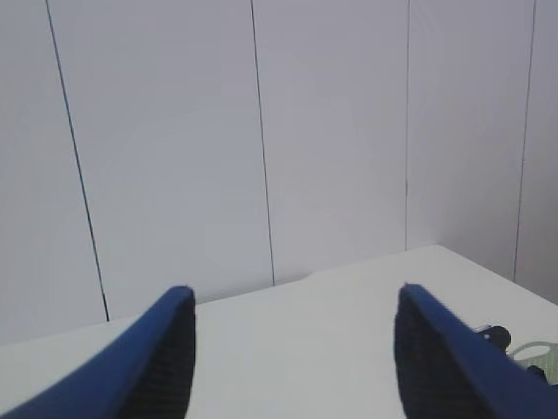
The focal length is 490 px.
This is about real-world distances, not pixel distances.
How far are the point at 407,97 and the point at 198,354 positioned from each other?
0.775 metres

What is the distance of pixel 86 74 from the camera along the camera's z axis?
954mm

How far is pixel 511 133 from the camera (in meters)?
1.368

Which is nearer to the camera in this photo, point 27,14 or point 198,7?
point 27,14

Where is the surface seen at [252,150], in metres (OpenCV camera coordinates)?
(-0.061, -0.136, 1.121)

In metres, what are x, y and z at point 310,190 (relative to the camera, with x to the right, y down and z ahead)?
(0.077, -0.048, 1.205)

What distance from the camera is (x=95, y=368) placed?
0.277 feet

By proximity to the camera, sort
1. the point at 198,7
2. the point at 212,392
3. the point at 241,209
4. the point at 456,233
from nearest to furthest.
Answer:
the point at 212,392, the point at 198,7, the point at 241,209, the point at 456,233

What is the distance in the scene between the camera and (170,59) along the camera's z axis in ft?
3.274

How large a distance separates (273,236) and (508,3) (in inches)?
33.03

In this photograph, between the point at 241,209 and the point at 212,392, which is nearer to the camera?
the point at 212,392

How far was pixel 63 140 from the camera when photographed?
978mm

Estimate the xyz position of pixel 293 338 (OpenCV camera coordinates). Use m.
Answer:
(0.029, 0.260, 1.005)

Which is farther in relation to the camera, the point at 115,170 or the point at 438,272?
the point at 438,272

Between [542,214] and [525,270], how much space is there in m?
0.186

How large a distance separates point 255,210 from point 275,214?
0.053m

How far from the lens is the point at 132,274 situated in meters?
1.112

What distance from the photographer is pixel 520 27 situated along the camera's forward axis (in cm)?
126.5

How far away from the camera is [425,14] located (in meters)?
1.161

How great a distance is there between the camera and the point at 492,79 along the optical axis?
4.224 feet

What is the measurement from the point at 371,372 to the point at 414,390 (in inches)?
32.53

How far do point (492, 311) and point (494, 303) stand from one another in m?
0.037

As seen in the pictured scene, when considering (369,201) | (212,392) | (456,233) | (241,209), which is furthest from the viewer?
(456,233)
